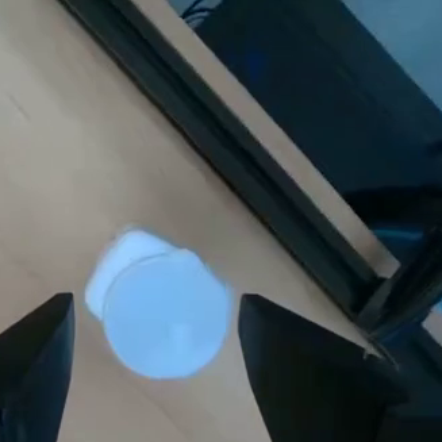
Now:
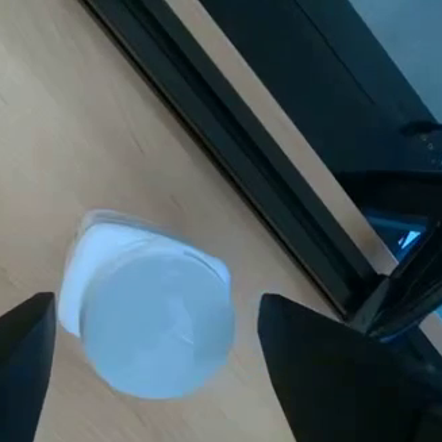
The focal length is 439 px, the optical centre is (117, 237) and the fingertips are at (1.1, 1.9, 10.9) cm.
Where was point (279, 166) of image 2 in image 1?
[282, 184]
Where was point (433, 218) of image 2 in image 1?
[428, 226]
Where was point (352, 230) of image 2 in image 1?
[354, 239]
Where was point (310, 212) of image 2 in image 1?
[313, 225]
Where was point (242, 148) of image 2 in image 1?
[249, 169]
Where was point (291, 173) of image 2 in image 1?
[293, 190]
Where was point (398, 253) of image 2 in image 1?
[400, 258]
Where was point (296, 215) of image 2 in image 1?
[301, 226]
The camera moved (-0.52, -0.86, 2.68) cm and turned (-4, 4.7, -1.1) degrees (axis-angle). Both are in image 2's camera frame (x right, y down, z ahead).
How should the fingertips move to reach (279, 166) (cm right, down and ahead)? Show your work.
Match in image 1: (282, 184)
Lens distortion: small
With the camera's turn undone = (282, 184) rotated by (4, -4.7, 1.1) degrees = (245, 157)
Parallax in x = 245 - 279 = -34 px
Pixels from centre = 245 - 117 = 128 px
Depth = (focal length * move right - pixels from centre * move ahead) / parallax = (439 * (-0.52) - 128 * 2.68) / (-34) = (-228.28 - 343.04) / (-34) = -571.32 / (-34) = 16.8 cm
Right of the camera = (x - centre x) * depth / focal length = (279 - 117) * 16.8 / 439 = 6.2 cm
Down from the camera = (y - centre y) * depth / focal length = (166 - 237) * 16.8 / 439 = -2.7 cm
Offset = (right, down, depth) - fingertips = (6.2, -2.7, 16.8) - (1.1, 1.9, 10.9) = (5.1, -4.6, 5.9) cm
Between the fingers? no
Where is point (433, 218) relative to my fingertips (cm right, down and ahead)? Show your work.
Match in image 1: (428, 226)
Lens distortion: small
With the camera's turn undone = (428, 226) rotated by (4, -4.7, 1.1) degrees = (378, 202)
Parallax in x = 378 - 433 = -55 px
Pixels from centre = 378 - 117 = 261 px
Depth = (focal length * move right - pixels from centre * move ahead) / parallax = (439 * (-0.52) - 261 * 2.68) / (-55) = (-228.28 - 699.48) / (-55) = -927.76 / (-55) = 16.9 cm
Right of the camera: about 12.3 cm
Down from the camera: about -0.8 cm
Offset = (right, down, depth) - fingertips = (12.3, -0.8, 16.9) - (1.1, 1.9, 10.9) = (11.2, -2.7, 6.0) cm
Between the fingers? no
